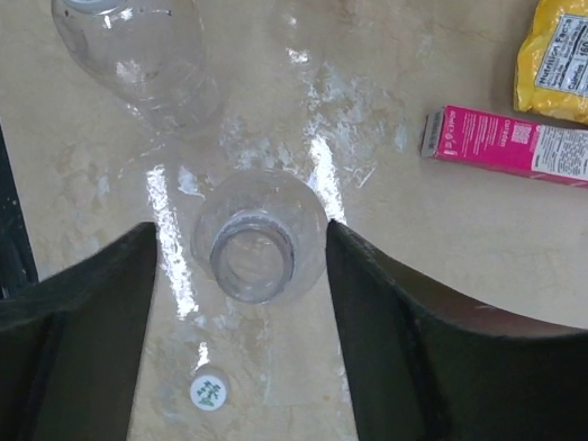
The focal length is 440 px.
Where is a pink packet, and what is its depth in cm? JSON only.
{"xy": [491, 142], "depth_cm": 30.5}
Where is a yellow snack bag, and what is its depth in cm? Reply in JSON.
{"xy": [554, 86], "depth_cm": 30.9}
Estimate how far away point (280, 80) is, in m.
0.35
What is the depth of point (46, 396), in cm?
6.8
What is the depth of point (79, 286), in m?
0.09
